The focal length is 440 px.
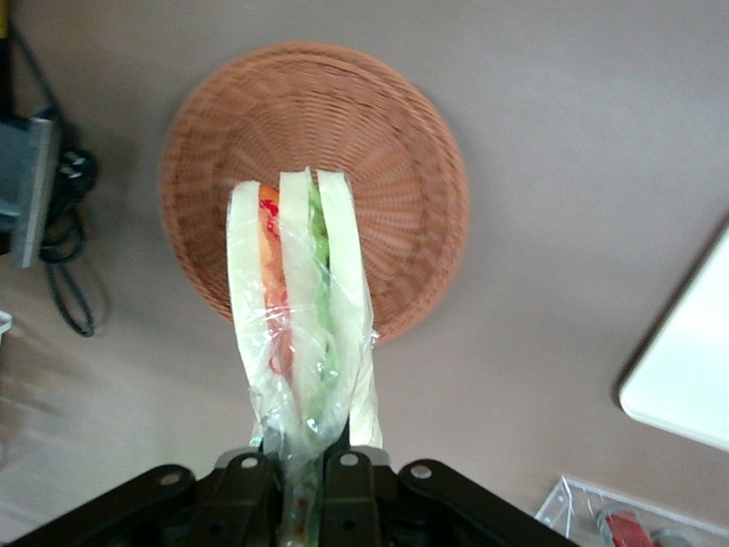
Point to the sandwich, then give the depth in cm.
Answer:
[299, 308], 13.4 cm

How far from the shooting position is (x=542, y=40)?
387mm

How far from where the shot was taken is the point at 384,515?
0.349 ft

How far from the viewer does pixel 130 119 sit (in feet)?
1.485

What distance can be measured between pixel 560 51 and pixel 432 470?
40.6 cm

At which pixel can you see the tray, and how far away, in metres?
(682, 364), 0.484 metres

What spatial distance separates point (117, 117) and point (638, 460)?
28.11 inches

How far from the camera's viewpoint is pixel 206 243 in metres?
0.465

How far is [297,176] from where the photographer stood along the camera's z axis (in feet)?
0.501

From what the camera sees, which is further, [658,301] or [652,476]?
[652,476]

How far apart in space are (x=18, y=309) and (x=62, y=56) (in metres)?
0.318

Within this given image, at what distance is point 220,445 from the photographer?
60.5 cm

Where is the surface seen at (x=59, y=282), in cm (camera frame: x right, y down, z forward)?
(-37.3, 0.3, 53.1)

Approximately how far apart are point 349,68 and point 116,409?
538 millimetres

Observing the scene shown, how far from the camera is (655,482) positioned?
550 millimetres

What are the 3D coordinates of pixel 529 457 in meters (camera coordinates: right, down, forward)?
(0.204, 0.225, 0.556)

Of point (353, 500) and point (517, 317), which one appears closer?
point (353, 500)

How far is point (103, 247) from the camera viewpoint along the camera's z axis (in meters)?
0.511

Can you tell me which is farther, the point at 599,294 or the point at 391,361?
the point at 391,361

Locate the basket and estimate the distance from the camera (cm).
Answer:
(387, 171), 43.2 cm
